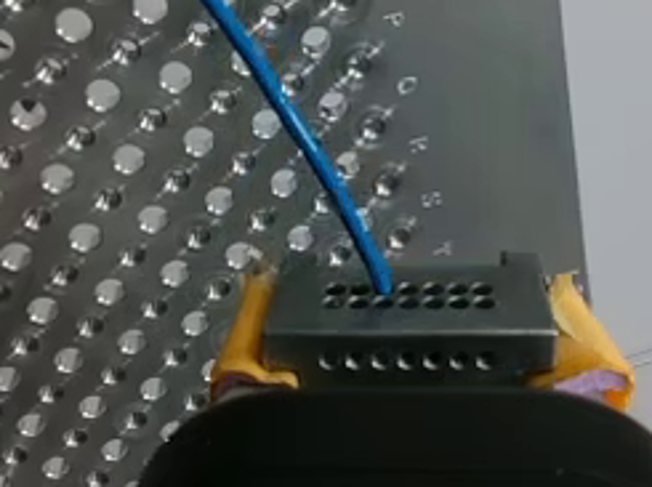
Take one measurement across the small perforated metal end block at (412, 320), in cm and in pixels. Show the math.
Physical size ≈ 4.0 cm
Edges: (267, 320), (552, 320)
Apparent size = 552 - 267 = 285 px
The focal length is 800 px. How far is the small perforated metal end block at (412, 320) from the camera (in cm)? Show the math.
Depth = focal length · physical size / apparent size = 800 · 4.0 / 285 = 11.2 cm
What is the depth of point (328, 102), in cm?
23.3
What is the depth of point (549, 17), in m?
0.235
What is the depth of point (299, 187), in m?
0.242
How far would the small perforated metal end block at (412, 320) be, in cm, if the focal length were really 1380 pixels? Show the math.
Depth = focal length · physical size / apparent size = 1380 · 4.0 / 285 = 19.4 cm
